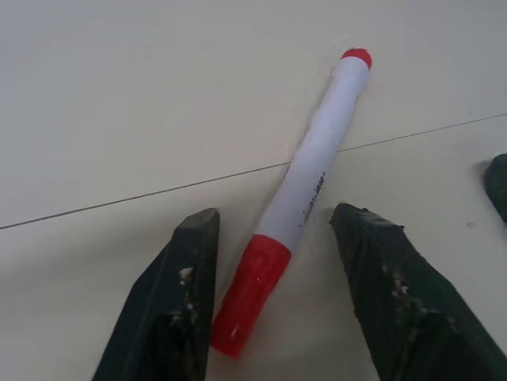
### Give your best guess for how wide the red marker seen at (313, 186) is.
1.3cm

